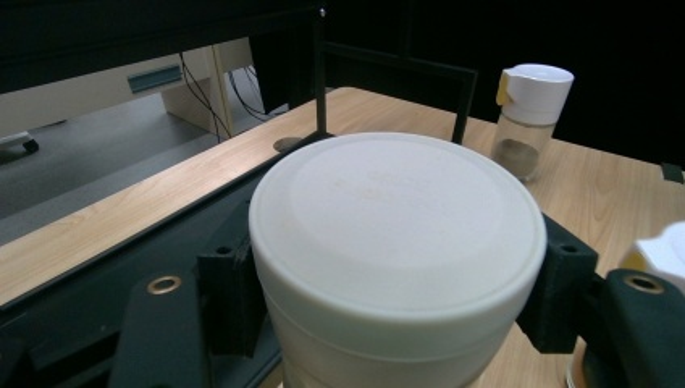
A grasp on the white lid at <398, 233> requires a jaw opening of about 6 cm.
